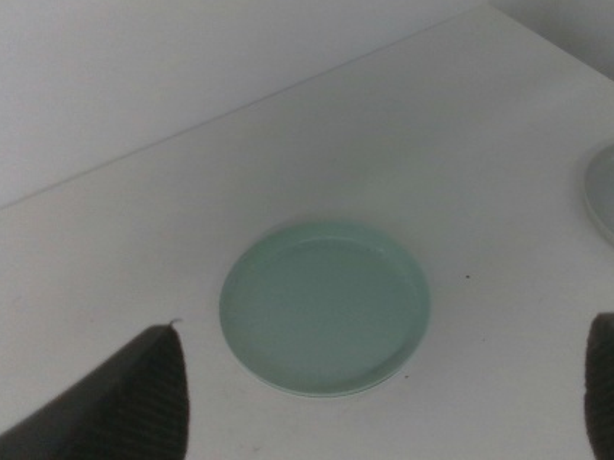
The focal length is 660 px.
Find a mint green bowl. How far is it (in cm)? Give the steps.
Position in the image: (324, 299)
Edge pixels: (219, 309), (428, 309)
Size in pixels = 428 - 219 = 209 px
Actual size: about 18.5 cm
Distance = focal length * actual size / size in pixels = 660 * 18.5 / 209 = 58.4 cm
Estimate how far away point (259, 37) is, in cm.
73.4
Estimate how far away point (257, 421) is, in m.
0.522
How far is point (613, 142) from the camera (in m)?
0.756
